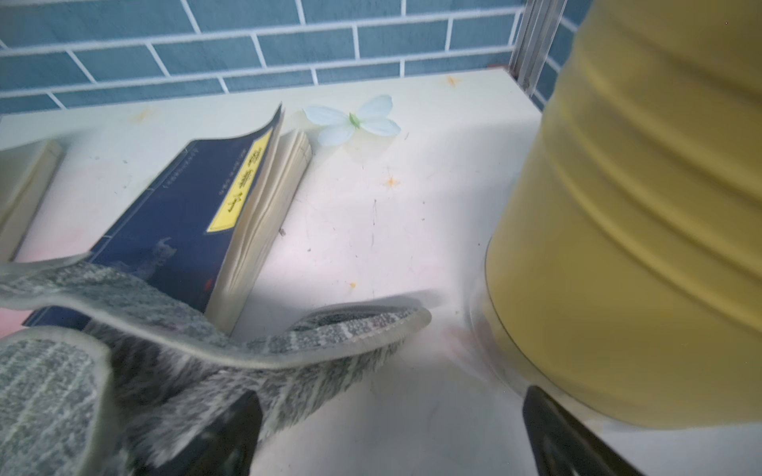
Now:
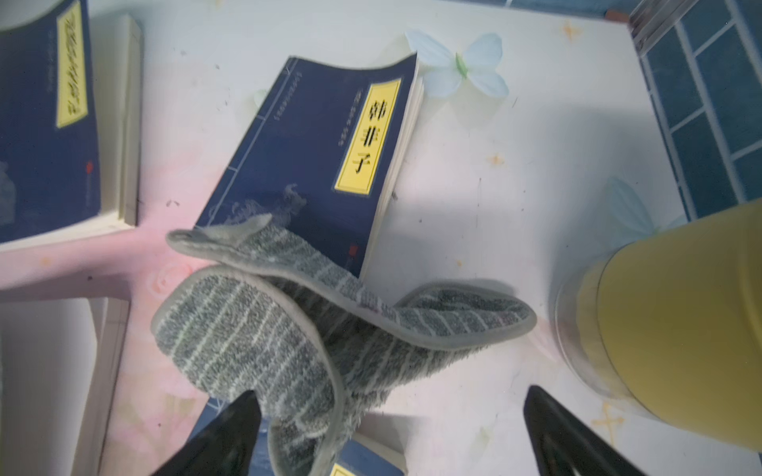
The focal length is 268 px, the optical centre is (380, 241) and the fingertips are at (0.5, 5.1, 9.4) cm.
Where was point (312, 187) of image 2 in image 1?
[185, 236]
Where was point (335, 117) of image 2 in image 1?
[220, 173]
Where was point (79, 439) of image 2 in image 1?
out of view
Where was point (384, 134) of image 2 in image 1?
[255, 172]
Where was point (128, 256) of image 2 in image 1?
out of view
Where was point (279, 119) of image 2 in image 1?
[168, 187]
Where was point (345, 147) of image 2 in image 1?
[224, 194]
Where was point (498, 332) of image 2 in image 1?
[364, 339]
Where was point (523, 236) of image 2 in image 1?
[426, 243]
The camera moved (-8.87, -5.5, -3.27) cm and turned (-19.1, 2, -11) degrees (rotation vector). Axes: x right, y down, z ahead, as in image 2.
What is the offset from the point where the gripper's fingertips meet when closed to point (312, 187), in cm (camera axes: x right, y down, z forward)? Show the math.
Match in image 1: (185, 236)
Lens distortion: small
Corrected for the turn = (185, 236) rotated by (19.1, -2, 11) degrees = (166, 97)
Disparity in x = 166 - 312 = -146 px
Pixels from centre = 166 - 380 = -214 px
Depth = (focal length * move right - pixels from centre * move ahead) / disparity = (268 * (-8.87) - (-214) * (-3.27)) / (-146) = (-2377.16 - 699.78) / (-146) = -3076.94 / (-146) = 21.1 cm
Right of the camera ~ -5.4 cm
Down from the camera ~ -4.0 cm
From the fingertips = (right, down, depth) - fingertips = (-5.4, -4.0, 21.1) - (0.5, 5.1, 9.4) = (-5.9, -9.1, 11.7) cm
If I closed now, would that point be between the fingertips? no
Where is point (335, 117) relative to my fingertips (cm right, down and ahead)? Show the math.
Match in image 1: (220, 173)
Lens distortion: small
Corrected for the turn = (220, 173) rotated by (19.1, -2, 11) degrees = (205, 22)
Disparity in x = 205 - 335 = -130 px
Pixels from centre = 205 - 380 = -175 px
Depth = (focal length * move right - pixels from centre * move ahead) / disparity = (268 * (-8.87) - (-175) * (-3.27)) / (-130) = (-2377.16 - 572.25) / (-130) = -2949.41 / (-130) = 22.7 cm
Right of the camera ~ -3.8 cm
Down from the camera ~ -9.9 cm
From the fingertips = (right, down, depth) - fingertips = (-3.8, -9.9, 22.7) - (0.5, 5.1, 9.4) = (-4.3, -15.0, 13.3) cm
If I closed now, would that point be between the fingertips? no
